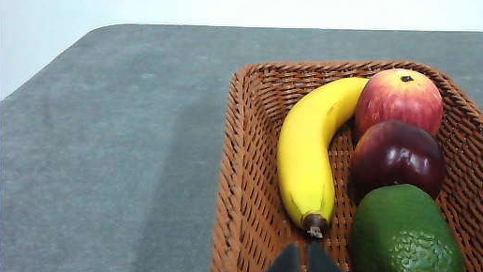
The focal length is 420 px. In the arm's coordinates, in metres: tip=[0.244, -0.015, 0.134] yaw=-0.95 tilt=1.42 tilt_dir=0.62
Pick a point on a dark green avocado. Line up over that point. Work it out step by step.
Dark green avocado: at (407, 249)
Going straight down, the gripper lands: below the picture
Error right in the picture ≈ 0.050 m
Error up in the picture ≈ 0.067 m
Picture right, in the arm's axes = (cos(yaw), sin(yaw)) = (cos(-0.95), sin(-0.95)) = (0.582, -0.813)
Picture up, in the arm's axes = (-sin(yaw), cos(yaw)) = (0.813, 0.582)
Move = error right × picture right + error up × picture up = 0.050 × (0.582, -0.813) + 0.067 × (0.813, 0.582) = (0.084, -0.002) m
Goal = tip + move = (0.244, -0.015) + (0.084, -0.002) = (0.328, -0.017) m
Distance to move = √(0.084² + (-0.002)²) = 0.084 m
Lined up before the move (within 0.02 m)? 0.084 ≥ 0.02, so no
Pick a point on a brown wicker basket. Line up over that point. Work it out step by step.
Brown wicker basket: at (245, 209)
Going straight down, the gripper lands: below the picture
Error right in the picture ≈ -0.033 m
Error up in the picture ≈ 0.097 m
Picture right, in the arm's axes = (cos(yaw), sin(yaw)) = (cos(-0.95), sin(-0.95)) = (0.582, -0.813)
Picture up, in the arm's axes = (-sin(yaw), cos(yaw)) = (0.813, 0.582)
Move = error right × picture right + error up × picture up = -0.033 × (0.582, -0.813) + 0.097 × (0.813, 0.582) = (0.060, 0.083) m
Goal = tip + move = (0.244, -0.015) + (0.060, 0.083) = (0.304, 0.068) m
Distance to move = √(0.060² + 0.083²) = 0.102 m
Lined up before the move (within 0.02 m)? 0.102 ≥ 0.02, so no
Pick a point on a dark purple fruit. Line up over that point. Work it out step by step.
Dark purple fruit: at (398, 155)
Going straight down, the gripper lands: below the picture
Error right in the picture ≈ 0.061 m
Error up in the picture ≈ 0.146 m
Picture right, in the arm's axes = (cos(yaw), sin(yaw)) = (cos(-0.95), sin(-0.95)) = (0.582, -0.813)
Picture up, in the arm's axes = (-sin(yaw), cos(yaw)) = (0.813, 0.582)
Move = error right × picture right + error up × picture up = 0.061 × (0.582, -0.813) + 0.146 × (0.813, 0.582) = (0.154, 0.035) m
Goal = tip + move = (0.244, -0.015) + (0.154, 0.035) = (0.398, 0.020) m
Distance to move = √(0.154² + 0.035²) = 0.158 m
Lined up before the move (within 0.02 m)? 0.158 ≥ 0.02, so no
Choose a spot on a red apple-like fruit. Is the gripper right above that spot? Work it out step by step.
Red apple-like fruit: at (400, 99)
Going straight down, the gripper lands: below the picture
Error right in the picture ≈ 0.073 m
Error up in the picture ≈ 0.206 m
Picture right, in the arm's axes = (cos(yaw), sin(yaw)) = (cos(-0.95), sin(-0.95)) = (0.582, -0.813)
Picture up, in the arm's axes = (-sin(yaw), cos(yaw)) = (0.813, 0.582)
Move = error right × picture right + error up × picture up = 0.073 × (0.582, -0.813) + 0.206 × (0.813, 0.582) = (0.210, 0.061) m
Goal = tip + move = (0.244, -0.015) + (0.210, 0.061) = (0.454, 0.046) m
Distance to move = √(0.210² + 0.061²) = 0.219 m
Lined up (within 0.02 m)? 0.219 ≥ 0.02, so no
